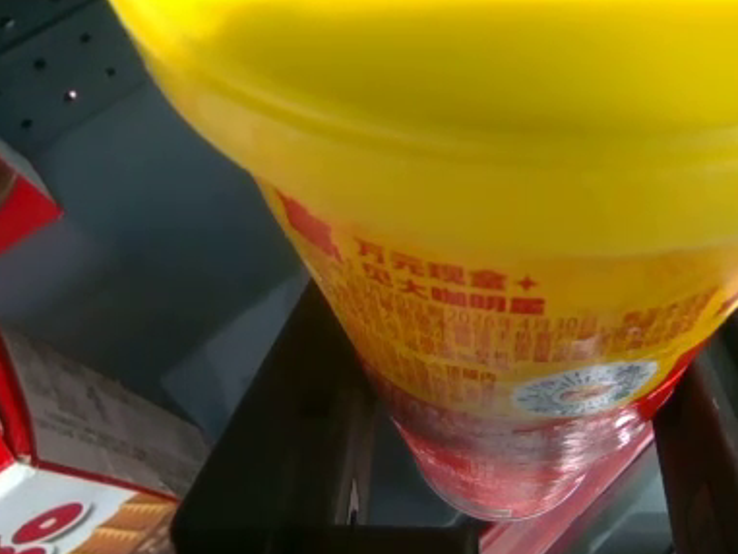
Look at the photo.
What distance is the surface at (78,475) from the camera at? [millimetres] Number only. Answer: 160
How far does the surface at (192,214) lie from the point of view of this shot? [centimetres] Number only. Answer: 33.2
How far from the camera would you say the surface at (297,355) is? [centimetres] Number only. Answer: 8.9
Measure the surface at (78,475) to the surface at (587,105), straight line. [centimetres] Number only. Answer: 15.8
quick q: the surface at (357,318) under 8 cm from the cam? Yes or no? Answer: Yes
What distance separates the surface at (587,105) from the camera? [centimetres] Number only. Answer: 3.3
